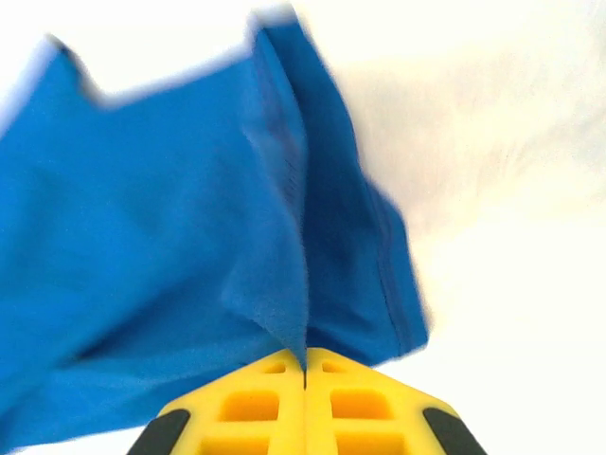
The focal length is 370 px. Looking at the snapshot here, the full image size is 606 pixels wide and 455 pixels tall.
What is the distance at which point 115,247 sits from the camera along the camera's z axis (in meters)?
0.213

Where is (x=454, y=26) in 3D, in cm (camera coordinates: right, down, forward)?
(7.2, -9.4, 17.1)

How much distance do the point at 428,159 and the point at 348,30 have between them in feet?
0.256

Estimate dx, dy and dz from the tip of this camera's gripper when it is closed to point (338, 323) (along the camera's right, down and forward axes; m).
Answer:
(0.017, 0.008, 0.078)

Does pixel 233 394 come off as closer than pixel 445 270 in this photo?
Yes

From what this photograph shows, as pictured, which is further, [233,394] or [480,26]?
[480,26]

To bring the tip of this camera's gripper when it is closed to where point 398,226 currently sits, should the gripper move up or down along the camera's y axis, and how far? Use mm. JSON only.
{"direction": "up", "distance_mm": 36}

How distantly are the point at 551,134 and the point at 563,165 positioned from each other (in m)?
0.014

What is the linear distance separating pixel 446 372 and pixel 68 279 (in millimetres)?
215

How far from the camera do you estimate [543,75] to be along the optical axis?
0.159m

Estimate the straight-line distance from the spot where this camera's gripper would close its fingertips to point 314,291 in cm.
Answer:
8.3

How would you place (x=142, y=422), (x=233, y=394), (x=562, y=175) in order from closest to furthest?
(x=233, y=394)
(x=562, y=175)
(x=142, y=422)

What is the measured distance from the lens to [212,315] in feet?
0.627

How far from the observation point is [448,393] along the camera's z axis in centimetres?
17.0

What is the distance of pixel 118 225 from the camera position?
0.215 m

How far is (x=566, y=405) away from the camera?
15.5 cm

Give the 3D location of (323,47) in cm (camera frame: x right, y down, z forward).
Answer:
(1.3, -9.4, 19.3)

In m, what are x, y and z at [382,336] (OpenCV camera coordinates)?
(0.038, 0.049, 0.168)

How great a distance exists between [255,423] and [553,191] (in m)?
0.159

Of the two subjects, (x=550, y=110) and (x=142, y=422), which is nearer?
(x=550, y=110)

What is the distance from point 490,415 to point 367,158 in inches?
5.13

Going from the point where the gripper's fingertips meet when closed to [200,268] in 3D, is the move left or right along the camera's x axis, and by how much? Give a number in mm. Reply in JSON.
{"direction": "left", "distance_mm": 53}

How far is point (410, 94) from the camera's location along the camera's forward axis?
0.178 m

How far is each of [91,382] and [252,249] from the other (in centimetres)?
11.6

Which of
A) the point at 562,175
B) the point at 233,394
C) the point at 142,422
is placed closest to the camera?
the point at 233,394

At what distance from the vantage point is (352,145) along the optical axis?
0.594ft

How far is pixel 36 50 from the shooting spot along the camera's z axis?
0.264m
